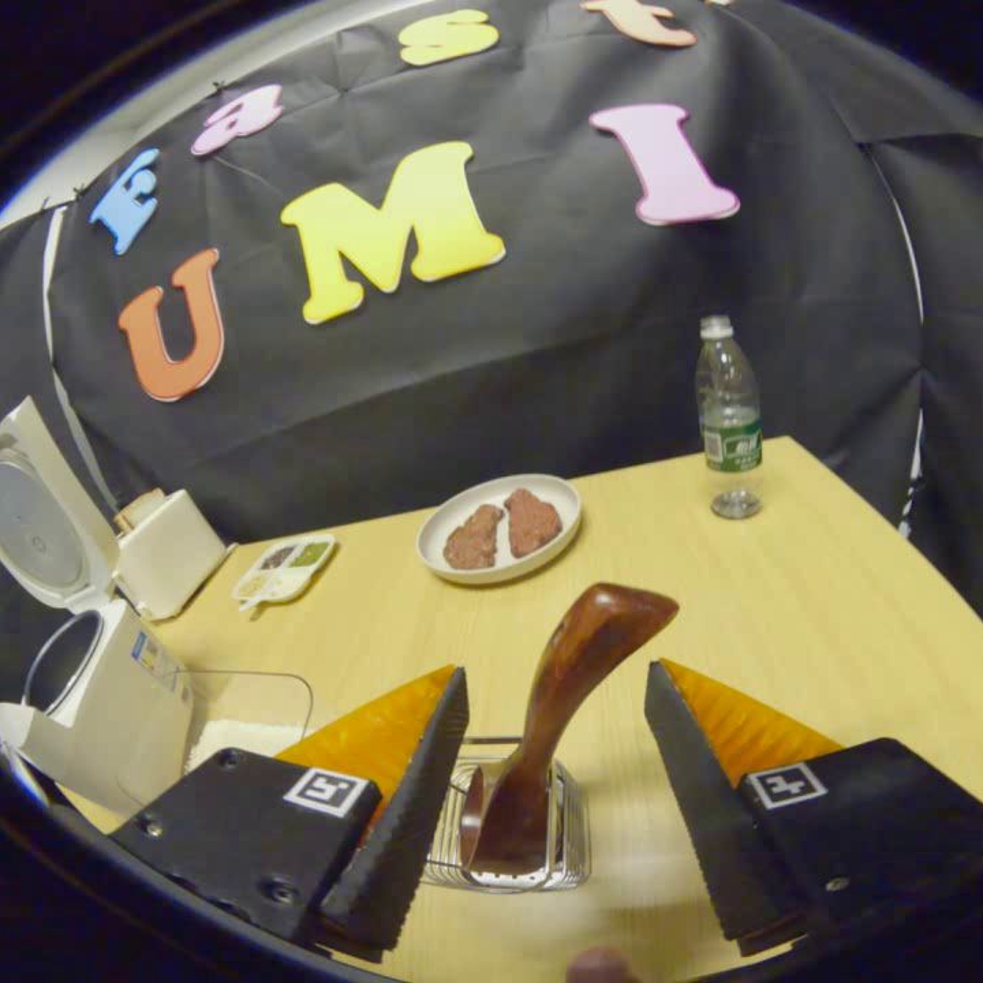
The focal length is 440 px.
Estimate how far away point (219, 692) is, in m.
0.338
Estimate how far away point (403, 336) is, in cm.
60.7
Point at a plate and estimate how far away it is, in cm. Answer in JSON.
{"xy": [548, 486], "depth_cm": 54.7}
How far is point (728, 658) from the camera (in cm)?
27.6
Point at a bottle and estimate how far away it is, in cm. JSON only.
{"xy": [729, 404], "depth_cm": 36.7}
